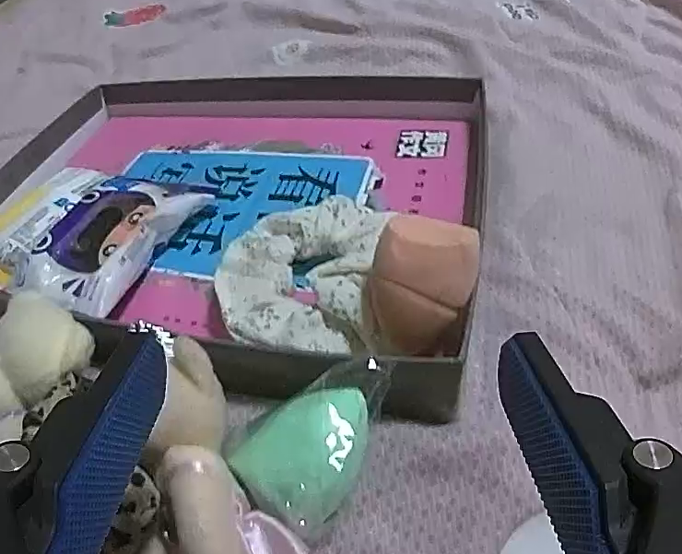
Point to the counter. No counter in view, so I can't say.
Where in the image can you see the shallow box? [444, 389]
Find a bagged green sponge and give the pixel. [306, 449]
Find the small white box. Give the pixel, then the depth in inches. There isn't a small white box in this view.
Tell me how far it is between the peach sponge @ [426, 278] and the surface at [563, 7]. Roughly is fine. Estimated: 16 inches.
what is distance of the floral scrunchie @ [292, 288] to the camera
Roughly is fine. About 10 inches from the camera.
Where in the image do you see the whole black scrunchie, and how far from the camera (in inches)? I can't find the whole black scrunchie in this picture.
